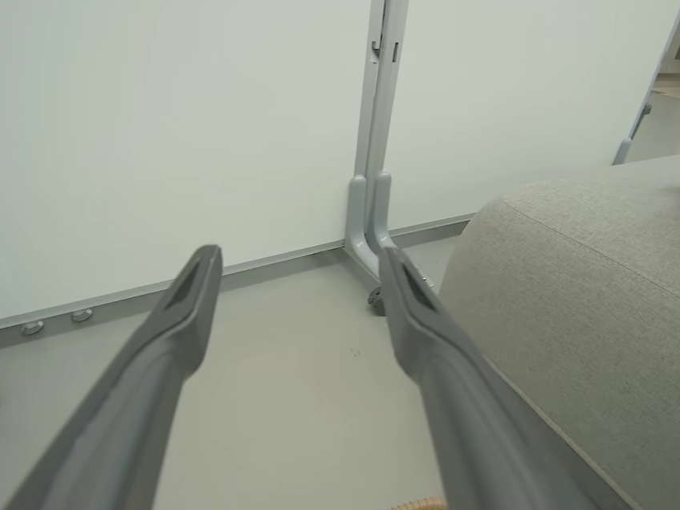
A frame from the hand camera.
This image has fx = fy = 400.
Q: Given point column 554, row 403 and the seat at column 618, row 340, return the one closer to the camera.
A: seat at column 618, row 340
Q: Given point column 571, row 362 and point column 360, row 450, return the one closer to the camera.
A: point column 571, row 362
Q: Given point column 232, row 371 and point column 466, row 429, return the one closer to the camera.
A: point column 466, row 429
